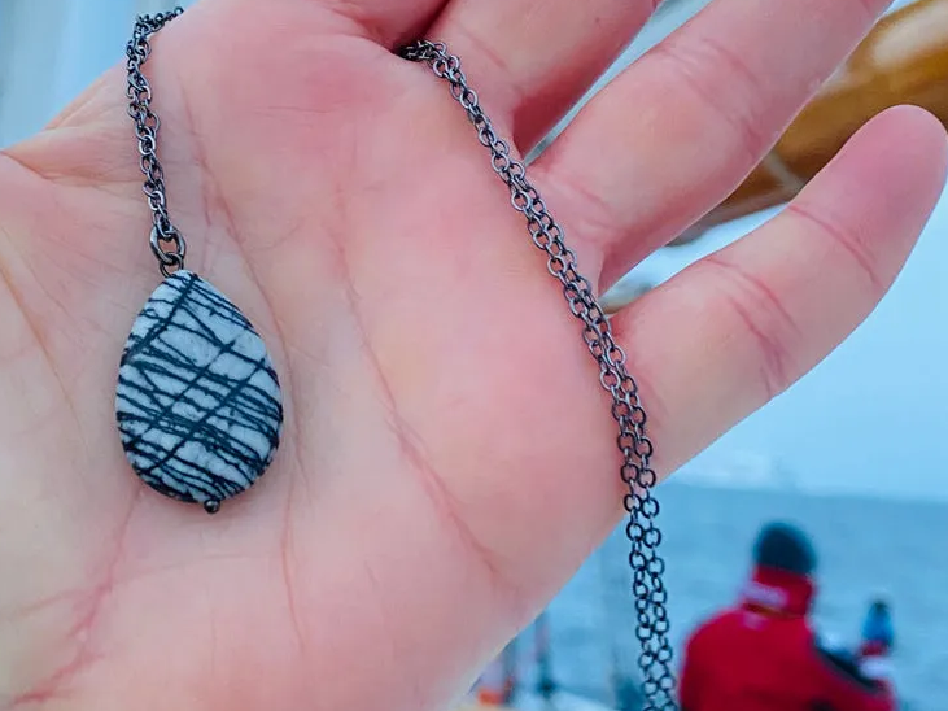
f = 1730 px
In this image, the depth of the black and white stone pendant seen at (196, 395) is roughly 0.210 metres.
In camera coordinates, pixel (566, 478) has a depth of 0.222 metres.
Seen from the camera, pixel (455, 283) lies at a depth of 0.233 metres.
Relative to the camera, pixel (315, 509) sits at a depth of 0.217 metres.
